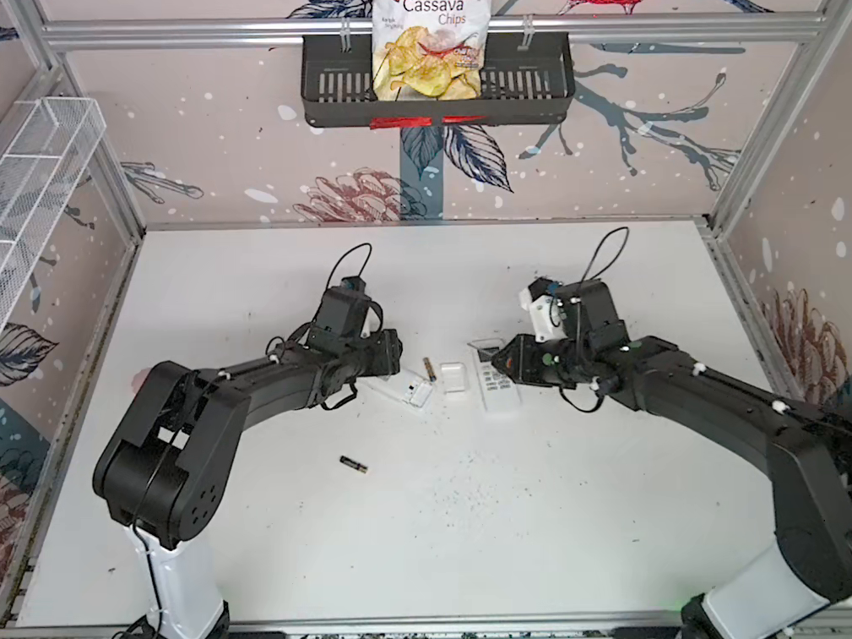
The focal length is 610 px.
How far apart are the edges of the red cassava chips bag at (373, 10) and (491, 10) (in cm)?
16.6
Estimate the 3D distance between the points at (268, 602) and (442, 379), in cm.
41.1
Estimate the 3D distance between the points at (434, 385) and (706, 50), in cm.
70.7
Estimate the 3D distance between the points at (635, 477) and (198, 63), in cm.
94.6
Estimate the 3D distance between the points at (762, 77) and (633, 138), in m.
0.22
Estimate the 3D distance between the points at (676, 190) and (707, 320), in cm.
28.7
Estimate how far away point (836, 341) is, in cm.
95.2
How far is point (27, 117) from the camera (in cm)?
88.5
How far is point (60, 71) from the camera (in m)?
0.98
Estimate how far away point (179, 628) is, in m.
0.61
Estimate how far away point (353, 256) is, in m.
0.78
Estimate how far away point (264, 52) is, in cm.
99.9
